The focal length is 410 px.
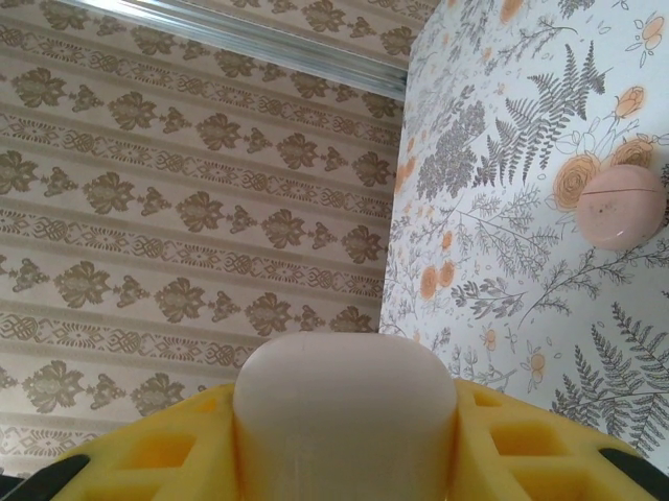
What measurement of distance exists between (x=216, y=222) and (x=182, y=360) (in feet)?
0.71

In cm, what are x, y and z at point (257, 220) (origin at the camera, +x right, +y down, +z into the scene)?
(-13.1, -4.8, 66.9)

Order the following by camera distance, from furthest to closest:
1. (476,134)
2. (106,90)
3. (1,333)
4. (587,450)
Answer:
(106,90) > (1,333) > (476,134) > (587,450)

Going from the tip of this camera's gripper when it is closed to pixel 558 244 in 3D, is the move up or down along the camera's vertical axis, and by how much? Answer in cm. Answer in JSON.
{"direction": "up", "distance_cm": 3.9}

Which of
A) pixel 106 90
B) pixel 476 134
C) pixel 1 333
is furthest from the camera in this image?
pixel 106 90

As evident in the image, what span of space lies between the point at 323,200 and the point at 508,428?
64.8cm

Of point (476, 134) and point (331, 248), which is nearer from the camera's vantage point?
point (476, 134)

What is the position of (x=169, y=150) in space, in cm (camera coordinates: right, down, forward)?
(-27.0, -16.0, 65.4)

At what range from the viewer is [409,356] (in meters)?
0.08

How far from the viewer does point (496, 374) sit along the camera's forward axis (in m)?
0.33

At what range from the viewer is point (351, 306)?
681mm

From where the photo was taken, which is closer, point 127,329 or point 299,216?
point 127,329

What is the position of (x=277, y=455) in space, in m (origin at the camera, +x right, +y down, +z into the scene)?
(-0.011, 0.037, 0.073)

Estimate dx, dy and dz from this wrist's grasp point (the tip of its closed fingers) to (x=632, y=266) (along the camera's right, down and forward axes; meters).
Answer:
(0.167, -0.026, 0.137)

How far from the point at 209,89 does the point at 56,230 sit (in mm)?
328

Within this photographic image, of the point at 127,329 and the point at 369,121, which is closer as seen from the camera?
the point at 127,329

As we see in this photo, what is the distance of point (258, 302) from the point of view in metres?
0.64

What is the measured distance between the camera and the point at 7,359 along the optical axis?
542mm

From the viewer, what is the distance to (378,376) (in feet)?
0.25

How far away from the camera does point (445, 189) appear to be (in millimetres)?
476

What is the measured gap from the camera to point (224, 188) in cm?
66.5

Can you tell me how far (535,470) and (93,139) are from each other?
729 millimetres

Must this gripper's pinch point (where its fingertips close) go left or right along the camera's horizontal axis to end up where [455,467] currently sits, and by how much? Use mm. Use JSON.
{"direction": "right", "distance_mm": 22}

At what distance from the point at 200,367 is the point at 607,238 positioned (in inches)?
21.52

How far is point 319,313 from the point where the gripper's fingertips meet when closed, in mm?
576

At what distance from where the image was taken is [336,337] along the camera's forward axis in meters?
0.09

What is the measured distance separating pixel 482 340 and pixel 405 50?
1.869ft
